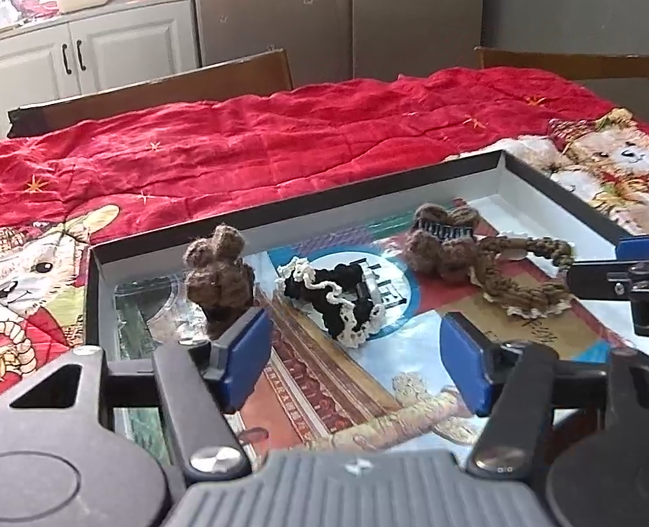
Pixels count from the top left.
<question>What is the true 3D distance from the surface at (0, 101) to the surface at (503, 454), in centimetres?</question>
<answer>193.1 centimetres.</answer>
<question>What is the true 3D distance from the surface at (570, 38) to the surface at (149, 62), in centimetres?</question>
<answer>137.9 centimetres.</answer>
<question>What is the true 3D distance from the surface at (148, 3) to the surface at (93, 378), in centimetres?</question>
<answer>170.6 centimetres.</answer>
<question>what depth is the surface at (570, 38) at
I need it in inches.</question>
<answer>44.5 inches.</answer>
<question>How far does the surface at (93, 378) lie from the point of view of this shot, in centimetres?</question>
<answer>8.5 centimetres.</answer>
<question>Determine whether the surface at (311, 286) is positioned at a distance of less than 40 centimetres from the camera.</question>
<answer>Yes.</answer>
